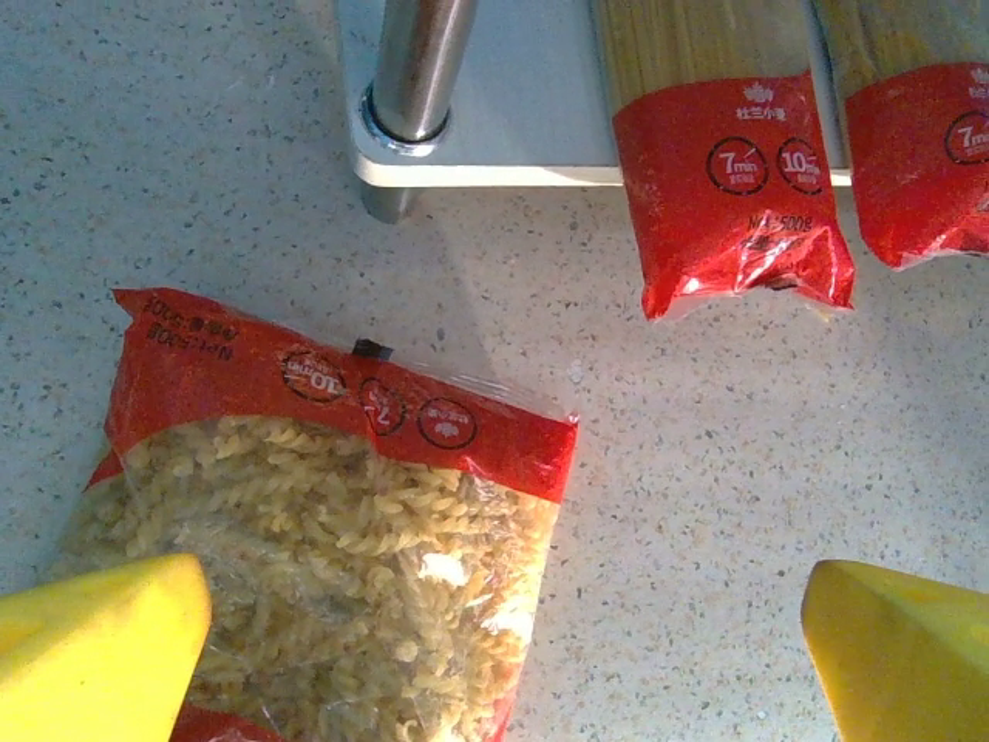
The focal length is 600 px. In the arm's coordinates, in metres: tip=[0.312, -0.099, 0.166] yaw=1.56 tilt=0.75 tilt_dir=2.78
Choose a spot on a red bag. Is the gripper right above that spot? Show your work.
Red bag: at (326, 526)
Where the gripper would land: (401, 544)
Offset right in the picture ≈ -0.024 m
Offset up in the picture ≈ 0.006 m
Picture right, in the arm's axes = (cos(yaw), sin(yaw)) = (cos(1.56), sin(1.56)) = (0.011, 1.000)
Picture up, in the arm's axes = (-sin(yaw), cos(yaw)) = (-1.000, 0.011)
Move = offset right × picture right + offset up × picture up = -0.024 × (0.011, 1.000) + 0.006 × (-1.000, 0.011) = (-0.006, -0.024) m
New position = tip + move = (0.312, -0.099) + (-0.006, -0.024) = (0.306, -0.123) m
Length of the move = √((-0.006)² + (-0.024)²) = 0.025 m
Lined up (within 0.02 m)? 0.025 ≥ 0.02, so no
